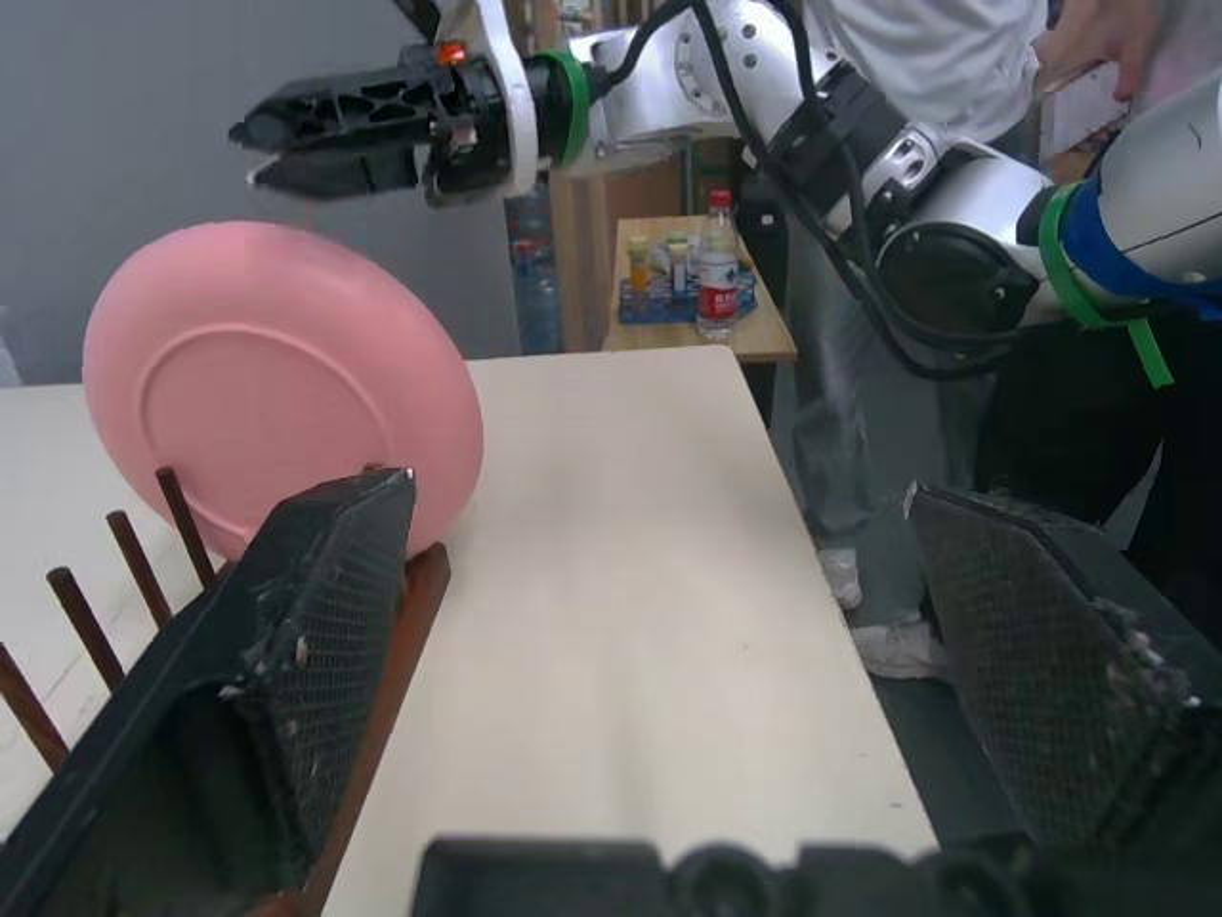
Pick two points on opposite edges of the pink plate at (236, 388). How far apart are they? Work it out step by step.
Real span ≈ 16.2 cm
Endpoints: (87, 392), (472, 384)
Apparent span = √((472 − 87)² + (392 − 384)²) = 385 px
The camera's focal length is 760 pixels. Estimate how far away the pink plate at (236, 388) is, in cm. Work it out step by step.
Depth = focal length × real span ÷ apparent span = 760 × 16.2 ÷ 385 = 32.0 cm
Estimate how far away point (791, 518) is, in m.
0.44
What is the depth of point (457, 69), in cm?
28.7
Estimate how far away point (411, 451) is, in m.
0.33
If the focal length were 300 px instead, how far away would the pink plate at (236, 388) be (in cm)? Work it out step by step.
Depth = focal length × real span ÷ apparent span = 300 × 16.2 ÷ 385 = 12.6 cm
